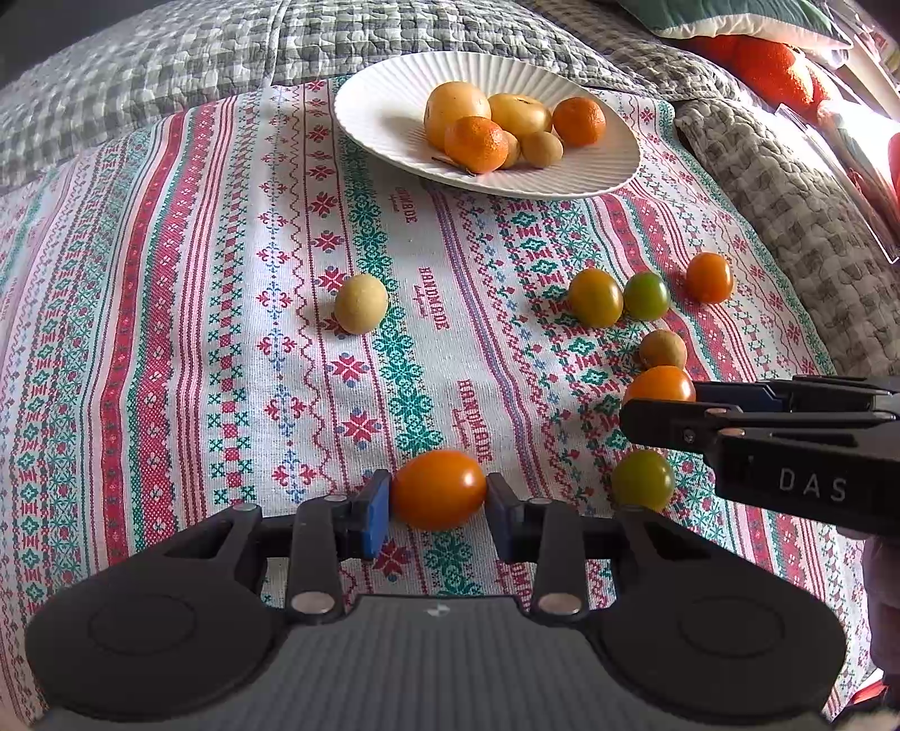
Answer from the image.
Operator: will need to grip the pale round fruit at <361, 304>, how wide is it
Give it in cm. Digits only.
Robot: 2.5
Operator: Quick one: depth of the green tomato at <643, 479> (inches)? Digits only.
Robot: 6.2
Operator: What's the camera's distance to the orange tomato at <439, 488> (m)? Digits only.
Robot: 0.140
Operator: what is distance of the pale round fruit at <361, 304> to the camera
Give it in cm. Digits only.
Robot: 18.5
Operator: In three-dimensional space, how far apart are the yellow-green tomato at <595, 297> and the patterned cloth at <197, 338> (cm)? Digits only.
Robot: 19.8
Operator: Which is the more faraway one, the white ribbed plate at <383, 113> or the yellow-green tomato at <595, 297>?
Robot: white ribbed plate
